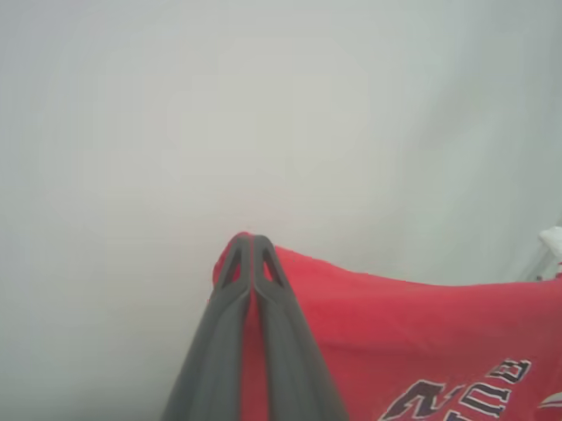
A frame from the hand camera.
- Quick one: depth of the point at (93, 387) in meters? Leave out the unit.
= 0.334
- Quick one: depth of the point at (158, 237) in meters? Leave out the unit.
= 0.319
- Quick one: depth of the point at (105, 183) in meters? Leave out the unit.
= 0.273
